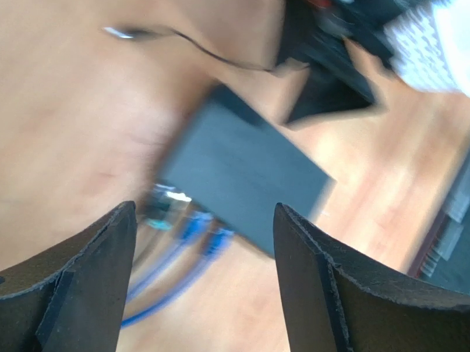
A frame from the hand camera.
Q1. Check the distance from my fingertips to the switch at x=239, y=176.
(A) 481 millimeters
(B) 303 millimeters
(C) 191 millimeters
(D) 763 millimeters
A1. C

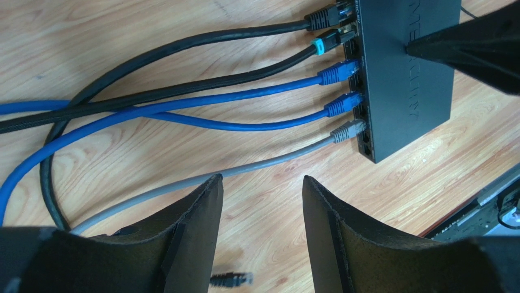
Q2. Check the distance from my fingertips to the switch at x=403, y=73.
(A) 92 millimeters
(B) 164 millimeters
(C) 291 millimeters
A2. B

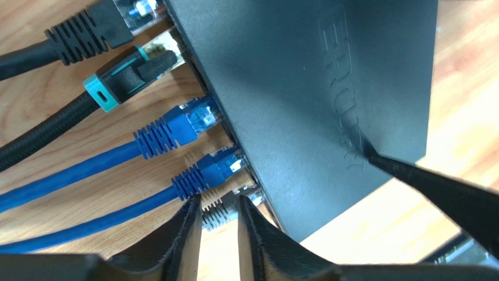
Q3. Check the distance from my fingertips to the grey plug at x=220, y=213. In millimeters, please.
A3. 5 millimeters

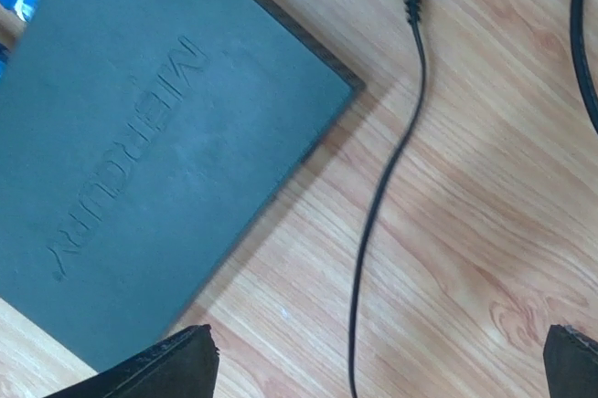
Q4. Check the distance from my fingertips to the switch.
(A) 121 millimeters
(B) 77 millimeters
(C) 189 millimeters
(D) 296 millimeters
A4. A

